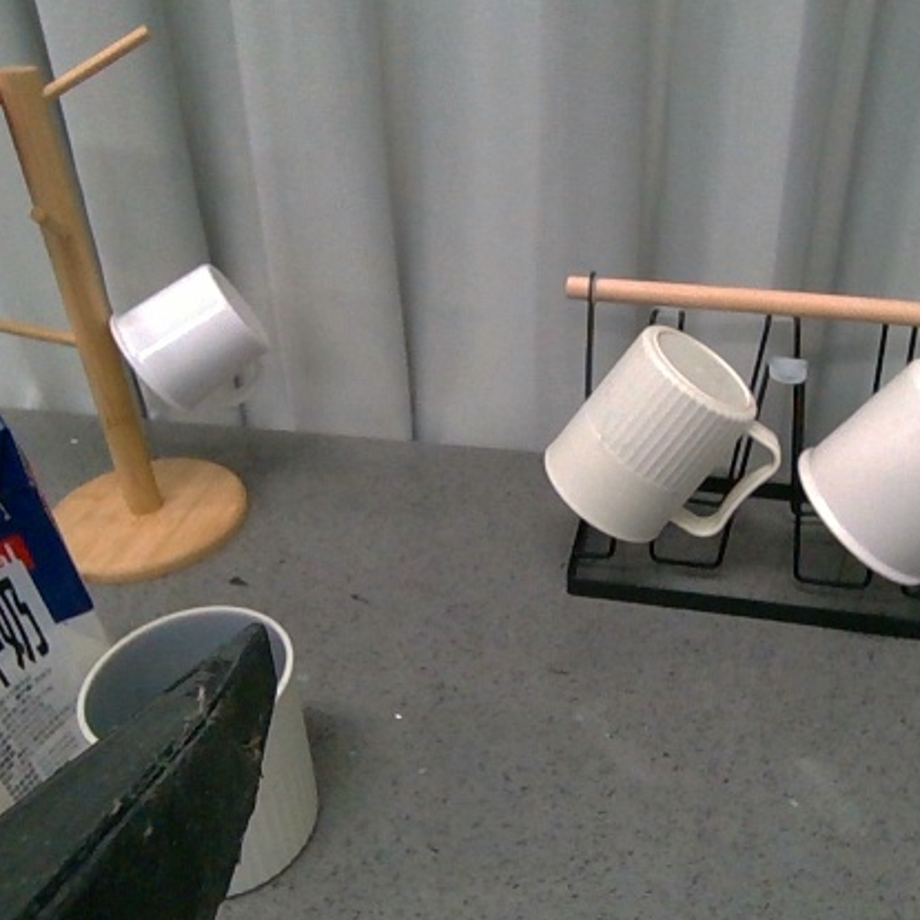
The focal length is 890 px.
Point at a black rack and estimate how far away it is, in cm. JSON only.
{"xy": [734, 573], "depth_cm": 55.0}
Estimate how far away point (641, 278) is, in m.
0.62
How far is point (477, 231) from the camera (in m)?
0.61
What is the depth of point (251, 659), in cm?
9.2
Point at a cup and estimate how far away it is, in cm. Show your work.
Pixel: (670, 411)
Edges: (603, 530), (732, 372)
Size in pixels = sqrt((732 - 603)^2 + (530 - 372)^2) = 204 px
True size: about 11.1 cm
Depth = focal length * true size / size in pixels = 890 * 11.1 / 204 = 48.4 cm
